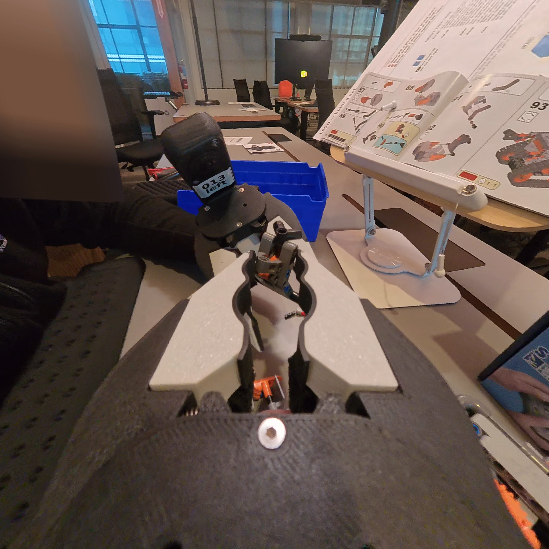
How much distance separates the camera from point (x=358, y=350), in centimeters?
approximately 7.2 cm
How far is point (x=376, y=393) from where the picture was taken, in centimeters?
approximately 6.2 cm
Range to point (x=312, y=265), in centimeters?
approximately 11.5 cm
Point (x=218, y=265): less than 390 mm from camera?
yes
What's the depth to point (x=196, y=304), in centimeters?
approximately 8.9 cm
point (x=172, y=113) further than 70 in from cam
yes
